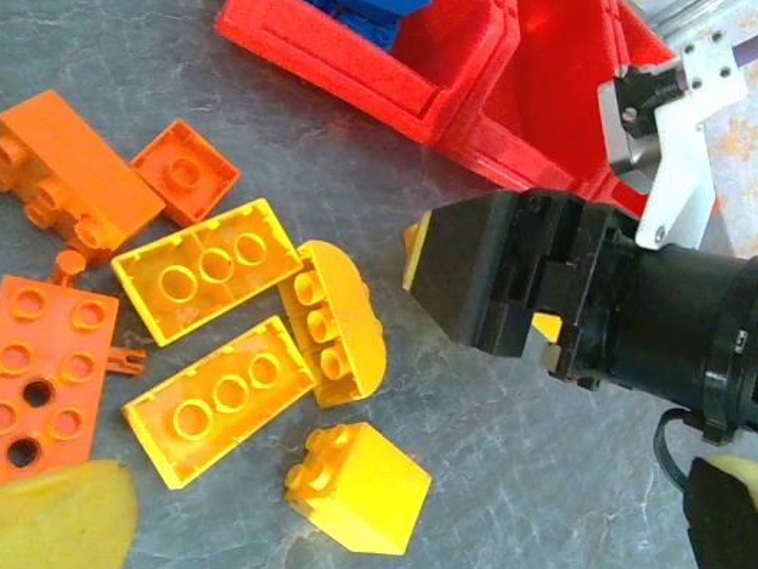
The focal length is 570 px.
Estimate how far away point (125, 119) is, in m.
0.218
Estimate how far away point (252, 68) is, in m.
0.267
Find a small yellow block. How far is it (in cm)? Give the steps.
Pixel: (363, 485)
Endpoints: (306, 450), (415, 527)
Apparent span = √((415 - 306)² + (527 - 450)²) = 133 px
Physical span ≈ 5.1 cm
Distance = focal length × physical span / apparent span = 570 × 5.1 / 133 = 21.9 cm
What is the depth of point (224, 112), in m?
0.248
